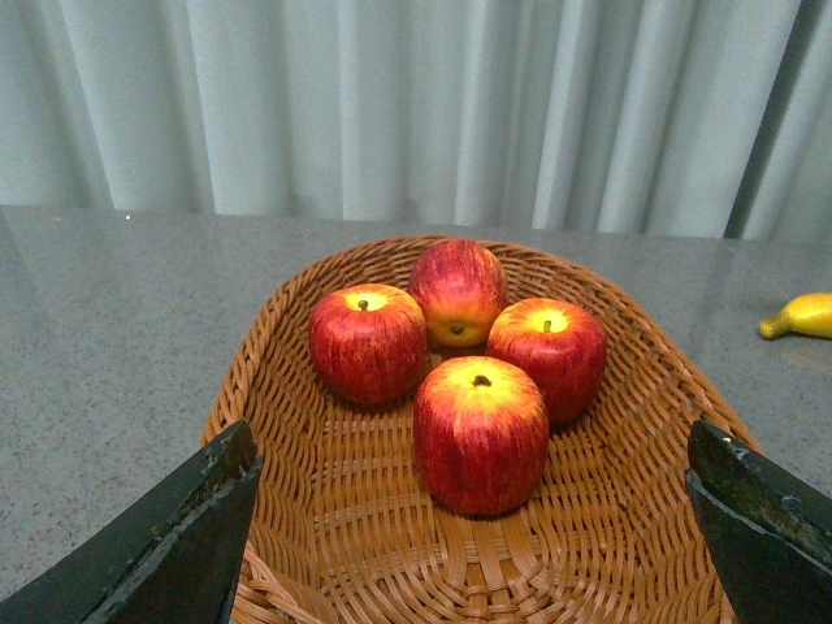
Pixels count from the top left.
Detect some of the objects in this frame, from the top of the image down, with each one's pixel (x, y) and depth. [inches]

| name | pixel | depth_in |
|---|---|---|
| red apple | [459, 286] | 13.1 |
| yellow banana | [810, 315] | 16.8 |
| red apple | [368, 343] | 11.2 |
| red apple | [560, 345] | 11.0 |
| red apple | [480, 427] | 9.0 |
| brown wicker basket | [345, 528] | 9.7 |

